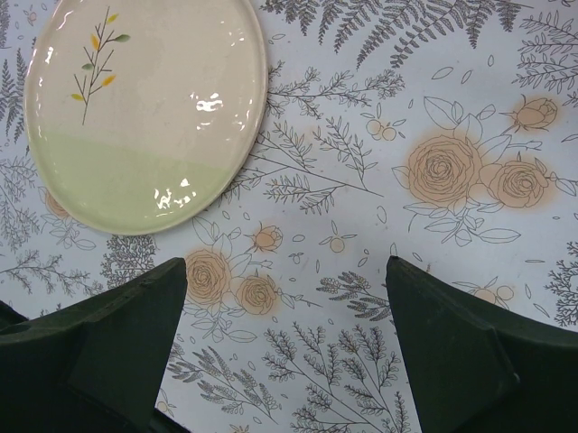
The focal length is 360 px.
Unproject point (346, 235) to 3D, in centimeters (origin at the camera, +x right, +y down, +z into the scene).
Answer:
(3.6, 1.0, 22.3)

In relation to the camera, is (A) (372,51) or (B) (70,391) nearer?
(B) (70,391)

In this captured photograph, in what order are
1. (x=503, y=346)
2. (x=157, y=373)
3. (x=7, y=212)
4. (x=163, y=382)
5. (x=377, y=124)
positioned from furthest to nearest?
(x=7, y=212) → (x=163, y=382) → (x=377, y=124) → (x=157, y=373) → (x=503, y=346)

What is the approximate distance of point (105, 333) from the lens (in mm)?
83

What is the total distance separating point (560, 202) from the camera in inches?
7.48

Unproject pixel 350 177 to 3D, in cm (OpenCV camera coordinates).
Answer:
(3.9, -2.7, 22.3)

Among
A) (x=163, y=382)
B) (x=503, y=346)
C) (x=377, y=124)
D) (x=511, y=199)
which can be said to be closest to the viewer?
(x=503, y=346)

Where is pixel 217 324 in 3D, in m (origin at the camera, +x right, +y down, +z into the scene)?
(-0.051, 0.073, 0.249)

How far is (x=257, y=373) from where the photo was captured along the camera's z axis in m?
0.239

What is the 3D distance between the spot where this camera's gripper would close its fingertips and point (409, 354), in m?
0.058

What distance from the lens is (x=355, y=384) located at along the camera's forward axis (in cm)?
22.0

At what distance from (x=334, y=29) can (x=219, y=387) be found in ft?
0.834

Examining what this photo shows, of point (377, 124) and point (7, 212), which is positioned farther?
point (7, 212)

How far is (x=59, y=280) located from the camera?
0.957 feet

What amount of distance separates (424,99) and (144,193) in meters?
0.205

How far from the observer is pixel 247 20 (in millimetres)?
245

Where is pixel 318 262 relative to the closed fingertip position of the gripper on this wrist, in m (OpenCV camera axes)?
(0.020, 0.008, 0.079)

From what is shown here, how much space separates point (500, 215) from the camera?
0.650 ft

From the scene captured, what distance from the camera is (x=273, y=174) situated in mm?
238

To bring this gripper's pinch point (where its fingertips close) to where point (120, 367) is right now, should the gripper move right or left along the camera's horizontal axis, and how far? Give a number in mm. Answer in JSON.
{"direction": "left", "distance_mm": 42}

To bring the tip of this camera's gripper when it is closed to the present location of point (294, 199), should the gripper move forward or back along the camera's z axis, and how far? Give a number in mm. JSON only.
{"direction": "forward", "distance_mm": 84}

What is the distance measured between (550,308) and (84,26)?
0.376 m

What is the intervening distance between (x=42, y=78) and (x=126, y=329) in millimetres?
289

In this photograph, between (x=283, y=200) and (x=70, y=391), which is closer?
(x=70, y=391)

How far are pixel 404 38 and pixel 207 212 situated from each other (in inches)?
6.72

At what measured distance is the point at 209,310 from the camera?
9.86 inches

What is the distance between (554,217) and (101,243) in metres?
0.307
